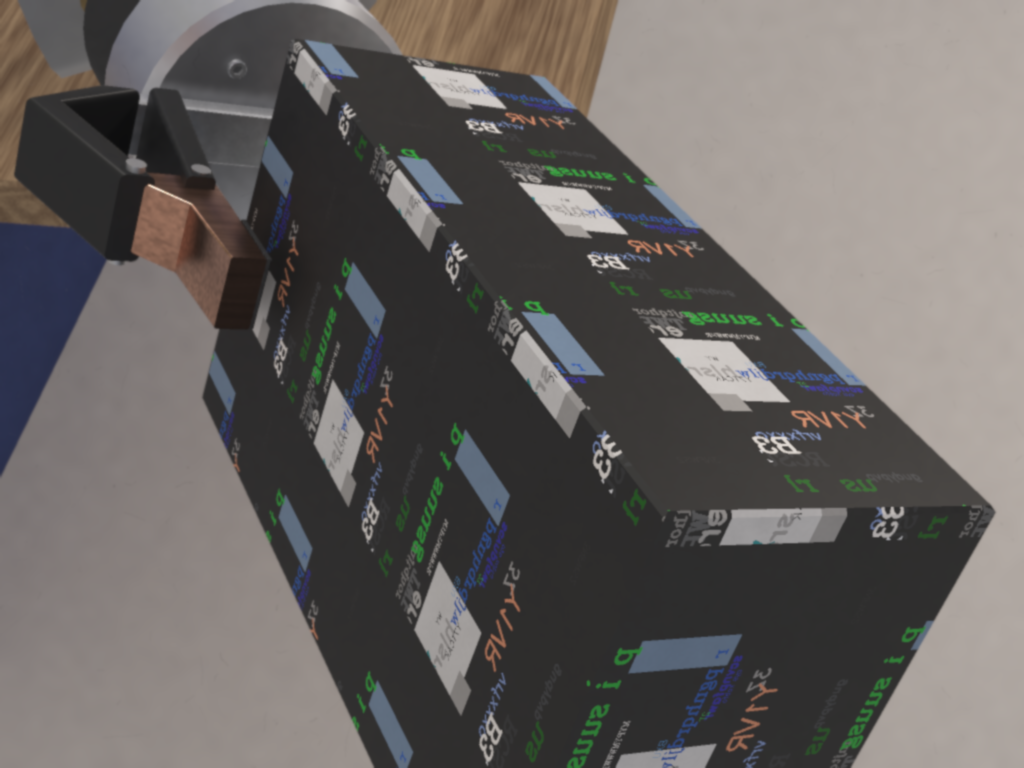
Where along the depth axis is the box at (560, 446), counting from the camera? Reply in plain English.
Looks like 23.0 cm.
Next, the distance between the box at (560, 446) and pixel (632, 714). Reply in plain English.
Around 4.2 cm, point to point.
Pixel (547, 333) is how far from the camera? Reply in plain English.
That's 24.3 cm.
Looking at this photo, what's the depth of pixel (905, 238)? Reply in plain English.
156.8 cm.
I'd like the distance from the camera to pixel (455, 613). Reply in plain English.
Roughly 25.7 cm.
depth of pixel (695, 261)
Reply in plain English.
Around 29.0 cm.
What's the extra depth of pixel (896, 99) beyond pixel (334, 609)? Reply in plain English.
Close to 139.2 cm.
